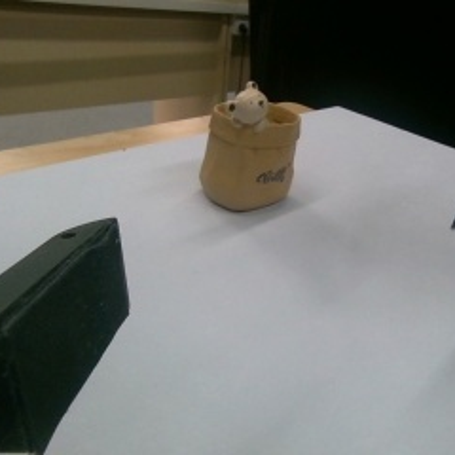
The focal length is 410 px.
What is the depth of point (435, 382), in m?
0.232
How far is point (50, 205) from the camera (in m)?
0.325
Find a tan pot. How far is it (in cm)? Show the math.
Position in the image: (249, 162)
Edges: (207, 150), (293, 162)
Apparent span = √((293 - 207)² + (162 - 150)²) = 87 px
True span ≈ 7.5 cm
Depth = focal length · true span / apparent span = 410 · 7.5 / 87 = 35.3 cm
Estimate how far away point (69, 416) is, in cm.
18.5
